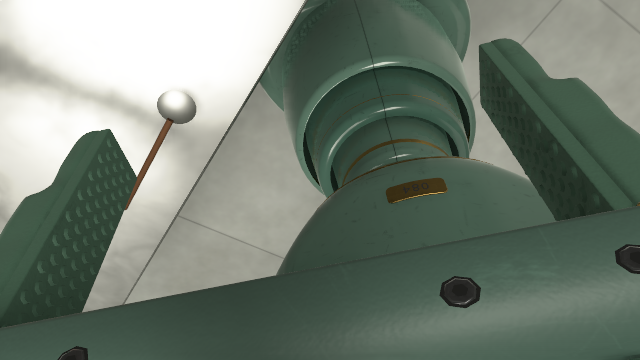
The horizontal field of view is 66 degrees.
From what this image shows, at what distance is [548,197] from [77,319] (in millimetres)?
94

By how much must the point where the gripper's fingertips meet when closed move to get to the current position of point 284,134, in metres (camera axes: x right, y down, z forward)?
(-0.097, -0.113, 1.297)

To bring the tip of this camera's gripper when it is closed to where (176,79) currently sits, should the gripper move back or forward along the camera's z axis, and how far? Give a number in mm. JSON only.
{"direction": "forward", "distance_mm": 271}

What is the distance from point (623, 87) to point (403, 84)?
1000mm

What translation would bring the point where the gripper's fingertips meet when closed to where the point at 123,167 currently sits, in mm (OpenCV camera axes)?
(-53, 16, 1)

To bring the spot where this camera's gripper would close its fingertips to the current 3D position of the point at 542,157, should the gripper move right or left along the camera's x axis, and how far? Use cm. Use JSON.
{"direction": "right", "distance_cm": 5.6}

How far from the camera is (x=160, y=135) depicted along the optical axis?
44.6cm

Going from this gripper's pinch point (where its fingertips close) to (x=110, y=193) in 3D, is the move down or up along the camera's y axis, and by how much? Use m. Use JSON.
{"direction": "down", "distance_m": 0.024}

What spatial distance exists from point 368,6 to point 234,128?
657 mm

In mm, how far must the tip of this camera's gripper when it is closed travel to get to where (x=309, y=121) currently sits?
700

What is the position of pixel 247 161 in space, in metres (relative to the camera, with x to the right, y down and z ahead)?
(-0.220, -0.056, 1.499)

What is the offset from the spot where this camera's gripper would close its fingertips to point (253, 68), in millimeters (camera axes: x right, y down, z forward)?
(-49, -75, 268)

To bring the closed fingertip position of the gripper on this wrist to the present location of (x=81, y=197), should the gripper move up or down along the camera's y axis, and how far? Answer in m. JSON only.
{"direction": "down", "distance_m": 0.024}

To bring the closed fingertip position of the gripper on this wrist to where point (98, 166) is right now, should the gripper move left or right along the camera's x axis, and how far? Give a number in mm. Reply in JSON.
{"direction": "left", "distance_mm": 55}

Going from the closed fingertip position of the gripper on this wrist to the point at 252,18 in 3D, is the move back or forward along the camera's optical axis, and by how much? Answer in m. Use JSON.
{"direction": "forward", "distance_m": 0.243}

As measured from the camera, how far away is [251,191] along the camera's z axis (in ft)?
5.14

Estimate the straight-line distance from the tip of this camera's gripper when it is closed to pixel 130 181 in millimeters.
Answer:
56

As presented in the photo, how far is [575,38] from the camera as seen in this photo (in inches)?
51.83

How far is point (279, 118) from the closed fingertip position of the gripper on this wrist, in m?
1.28

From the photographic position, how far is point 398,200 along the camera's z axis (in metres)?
0.49
